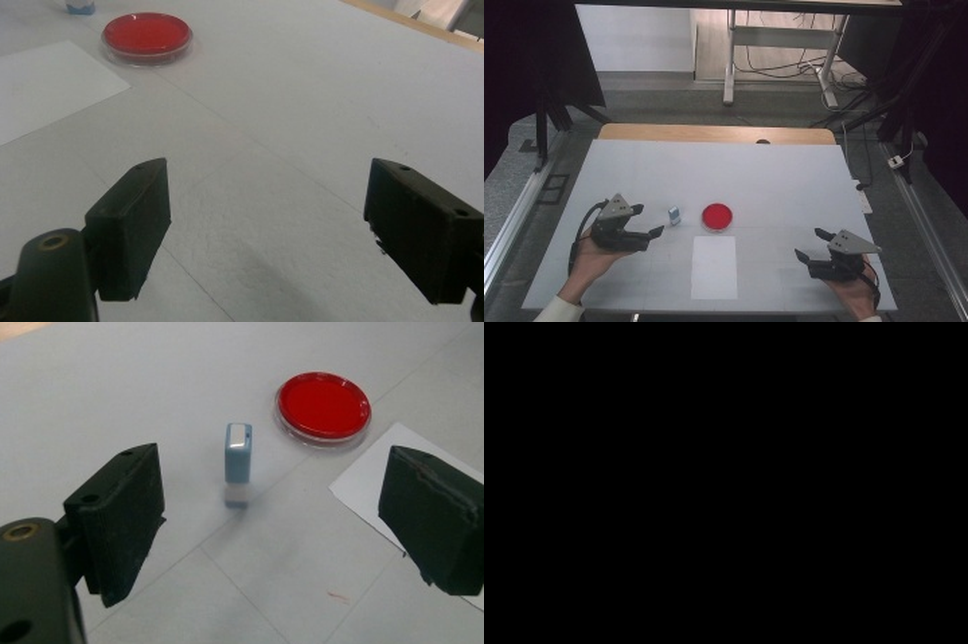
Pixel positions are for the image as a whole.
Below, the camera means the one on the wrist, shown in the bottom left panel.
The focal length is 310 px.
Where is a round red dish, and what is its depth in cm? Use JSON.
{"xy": [324, 406], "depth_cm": 25.4}
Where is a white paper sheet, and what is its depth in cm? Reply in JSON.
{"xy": [367, 485], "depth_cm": 22.9}
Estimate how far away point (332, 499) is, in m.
0.221
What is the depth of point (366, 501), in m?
0.221
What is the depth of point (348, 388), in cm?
26.7
